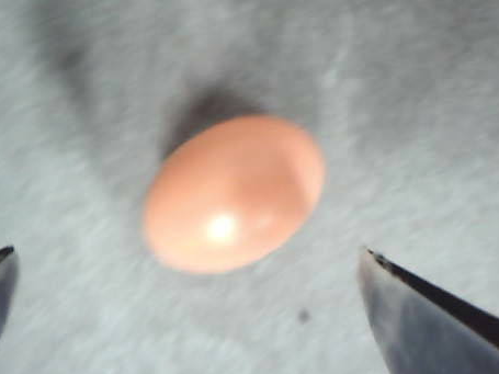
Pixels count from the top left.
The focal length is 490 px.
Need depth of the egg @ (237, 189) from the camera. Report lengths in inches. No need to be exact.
The camera is 5 inches from the egg @ (237, 189).
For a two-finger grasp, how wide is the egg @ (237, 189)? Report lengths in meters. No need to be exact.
Probably around 0.04 meters.
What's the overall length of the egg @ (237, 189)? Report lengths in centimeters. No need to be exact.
It measures roughly 6 centimeters.
